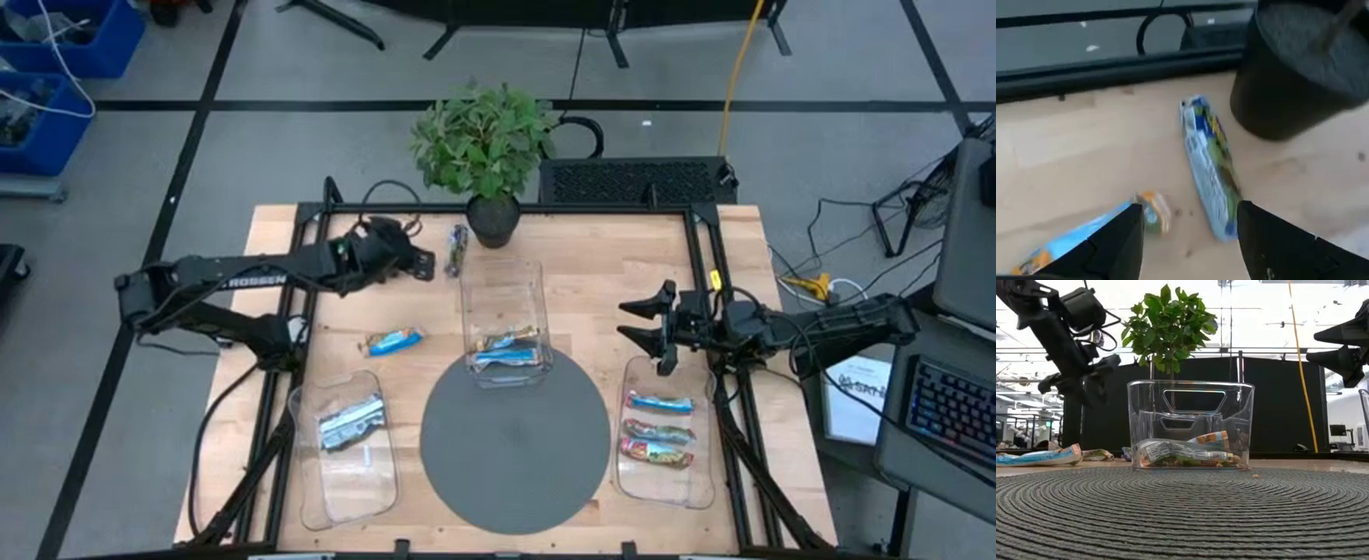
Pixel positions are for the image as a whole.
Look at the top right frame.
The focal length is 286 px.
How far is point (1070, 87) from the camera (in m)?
0.265
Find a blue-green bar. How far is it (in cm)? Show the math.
Location: (1211, 167)
Edge pixels: (1193, 97), (1230, 239)
Size in the image = sqrt((1230 - 1193)^2 + (239 - 97)^2) = 147 px
Actual size: about 13.1 cm
Depth = focal length * actual size / size in the image = 286 * 13.1 / 147 = 25.5 cm
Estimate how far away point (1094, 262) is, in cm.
6.3
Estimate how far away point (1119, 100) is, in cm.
27.6
